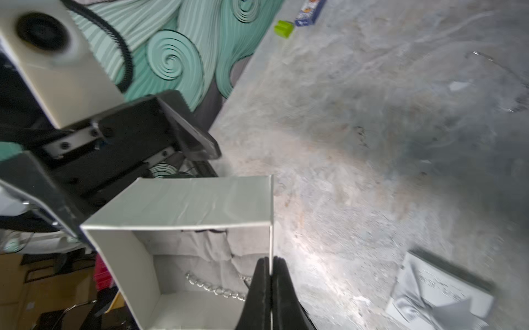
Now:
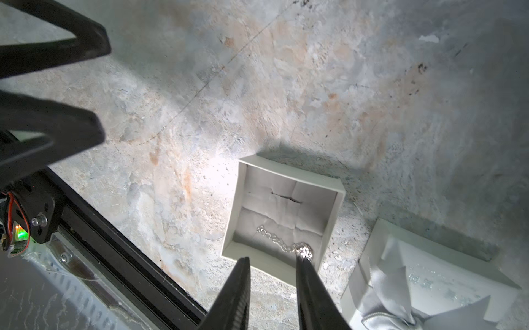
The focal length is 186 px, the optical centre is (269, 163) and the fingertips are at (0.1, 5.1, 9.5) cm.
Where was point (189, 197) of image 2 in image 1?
[301, 226]
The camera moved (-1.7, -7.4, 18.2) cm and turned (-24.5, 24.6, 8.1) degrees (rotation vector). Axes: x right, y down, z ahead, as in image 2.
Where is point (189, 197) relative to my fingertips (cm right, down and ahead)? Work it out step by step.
In image 1: (301, 226)
Lens distortion: small, but non-square pixels can throw off triangulation
Depth ≈ 17.7 cm
Right of the camera ≈ -7.6 cm
Down from the camera ≈ 3.0 cm
Offset = (right, down, depth) − fingertips = (-7.6, 3.0, 17.7) − (0.1, 5.1, 9.5) = (-7.7, -2.1, 8.2) cm
Would closing now pinch that exact spot? no
